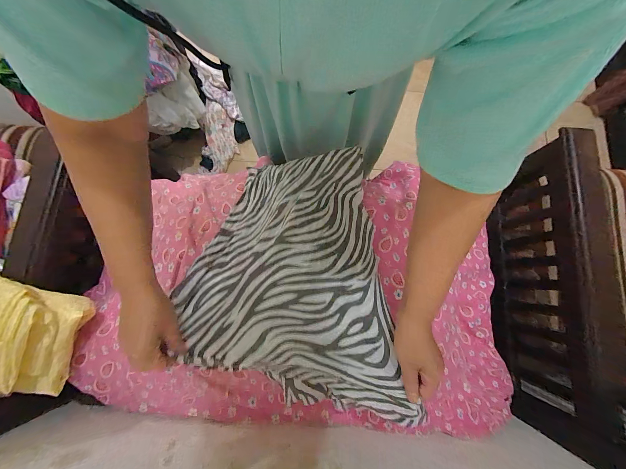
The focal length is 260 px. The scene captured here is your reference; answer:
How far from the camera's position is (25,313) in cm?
38.9

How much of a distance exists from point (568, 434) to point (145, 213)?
0.876 meters

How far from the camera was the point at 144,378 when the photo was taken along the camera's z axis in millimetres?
467

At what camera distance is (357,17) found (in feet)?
0.585

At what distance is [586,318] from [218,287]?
683 millimetres

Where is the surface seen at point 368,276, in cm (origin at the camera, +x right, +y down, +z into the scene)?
(8.8, 6.8, 41.8)

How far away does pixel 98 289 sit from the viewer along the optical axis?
587 millimetres

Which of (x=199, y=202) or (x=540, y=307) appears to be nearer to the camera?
(x=199, y=202)

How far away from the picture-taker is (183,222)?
20.34 inches

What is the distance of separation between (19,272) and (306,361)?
1.635 feet

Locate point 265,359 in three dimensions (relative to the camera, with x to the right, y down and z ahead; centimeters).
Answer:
(-7.0, 18.4, 38.6)

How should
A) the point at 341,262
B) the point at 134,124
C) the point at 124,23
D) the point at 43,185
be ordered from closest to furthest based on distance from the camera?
the point at 124,23
the point at 134,124
the point at 341,262
the point at 43,185

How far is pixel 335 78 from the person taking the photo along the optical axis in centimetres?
26.3

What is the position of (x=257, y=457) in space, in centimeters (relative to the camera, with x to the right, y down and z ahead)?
(-9.4, 37.7, 44.4)

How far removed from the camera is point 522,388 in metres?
0.649

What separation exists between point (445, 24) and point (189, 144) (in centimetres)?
111.7

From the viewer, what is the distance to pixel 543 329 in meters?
0.624

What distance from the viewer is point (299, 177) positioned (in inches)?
18.52

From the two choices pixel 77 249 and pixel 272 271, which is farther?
pixel 77 249

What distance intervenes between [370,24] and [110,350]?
0.620 m

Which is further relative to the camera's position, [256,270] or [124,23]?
[256,270]

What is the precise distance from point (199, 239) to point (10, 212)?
0.425 meters

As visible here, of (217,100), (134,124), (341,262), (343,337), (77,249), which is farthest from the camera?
(217,100)
